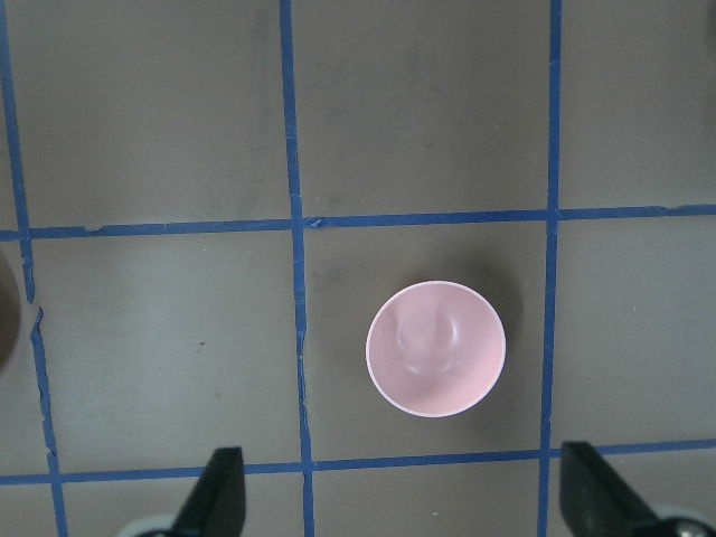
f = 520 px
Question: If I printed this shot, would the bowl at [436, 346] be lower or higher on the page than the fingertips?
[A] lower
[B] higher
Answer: B

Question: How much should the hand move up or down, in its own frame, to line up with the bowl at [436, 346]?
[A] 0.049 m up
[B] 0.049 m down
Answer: B

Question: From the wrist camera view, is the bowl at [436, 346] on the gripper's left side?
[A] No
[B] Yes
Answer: A

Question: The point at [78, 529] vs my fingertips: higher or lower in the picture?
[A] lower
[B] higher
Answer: A

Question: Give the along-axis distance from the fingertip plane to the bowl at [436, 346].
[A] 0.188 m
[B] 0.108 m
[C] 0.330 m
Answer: C

